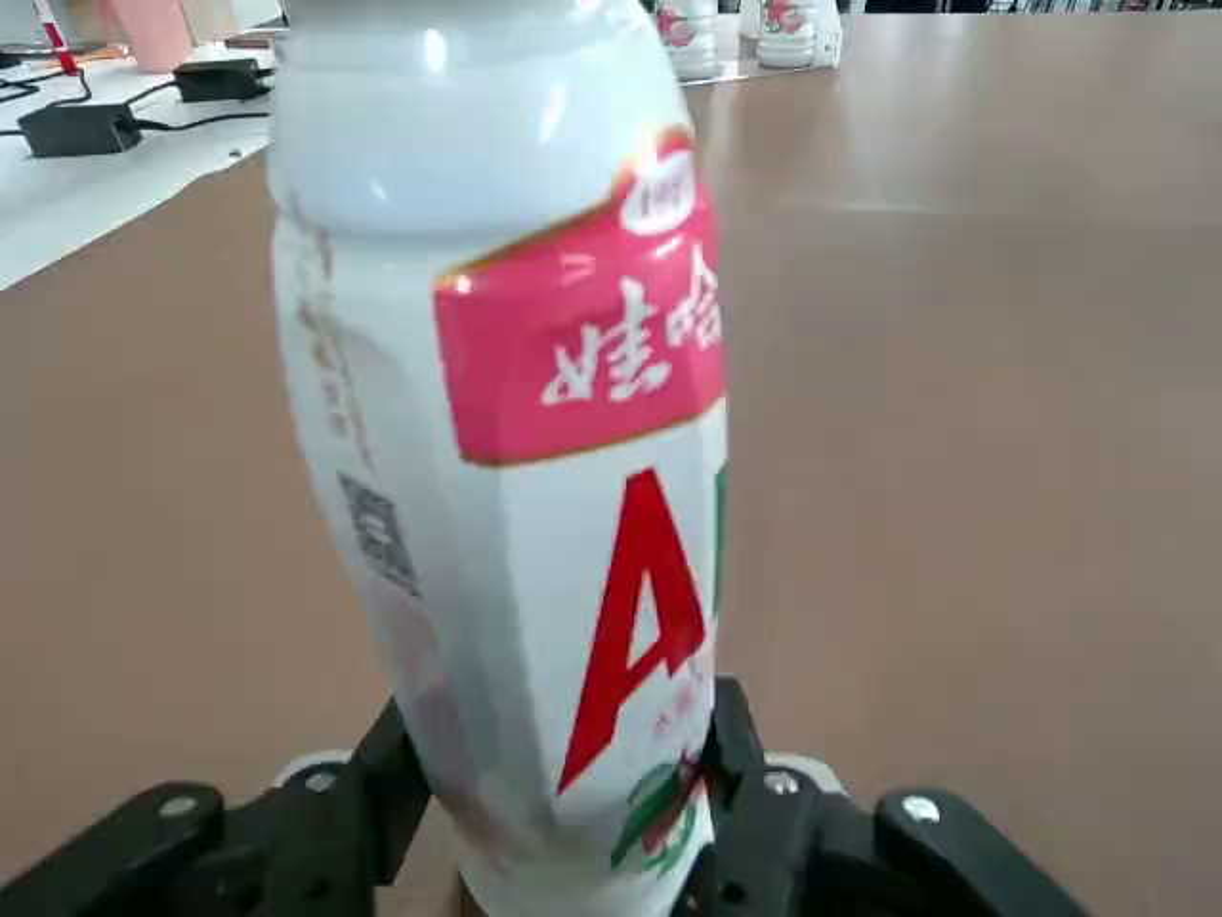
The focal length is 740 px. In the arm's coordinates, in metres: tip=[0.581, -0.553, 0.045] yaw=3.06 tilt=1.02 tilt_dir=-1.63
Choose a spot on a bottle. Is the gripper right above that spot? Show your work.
Bottle: pixel (499, 314)
Going straight down, the gripper lands at: (590, 812)
Gap right in the image ≈ 0.005 m, ignoring height (the point only appears left of the landing spot because of the viewpoint)
Gap up in the image ≈ -0.031 m, ignoring height (the point only appears above the landing spot because of the viewpoint)
Image right, in the arm's axes = (cos(yaw), sin(yaw)) = (cos(3.06), sin(3.06)) = (-0.997, 0.082)
Image up, in the arm's axes = (-sin(yaw), cos(yaw)) = (-0.082, -0.997)
Move = gap right × image right + gap up × image up = 0.005 × (-0.997, 0.082) + (-0.031) × (-0.082, -0.997) = (-0.002, 0.031) m
Goal = tip + move = (0.581, -0.553) + (-0.002, 0.031) = (0.579, -0.522) m
Distance to move = √((-0.002)² + 0.031²) = 0.031 m
Lined up (within 0.02 m)? 0.031 ≥ 0.02, so no
